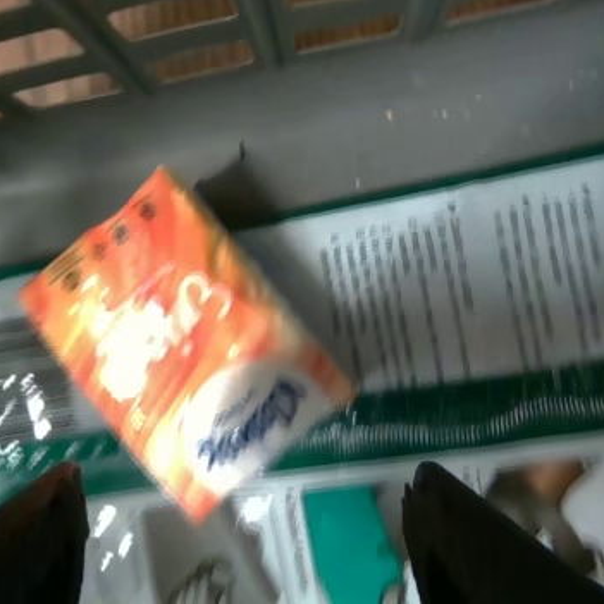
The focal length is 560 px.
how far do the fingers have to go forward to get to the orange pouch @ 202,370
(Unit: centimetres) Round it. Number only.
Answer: 4
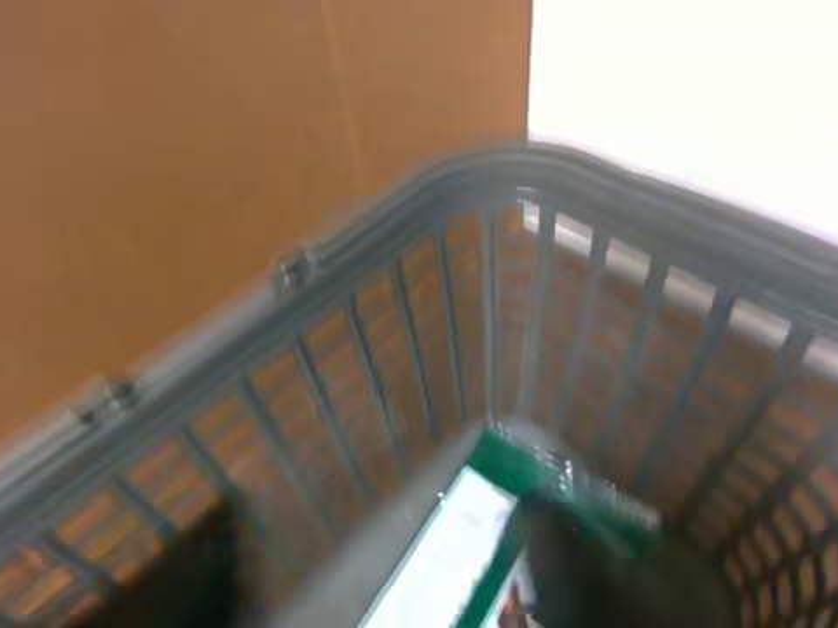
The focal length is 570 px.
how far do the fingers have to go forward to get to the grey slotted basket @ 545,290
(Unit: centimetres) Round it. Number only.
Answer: 27
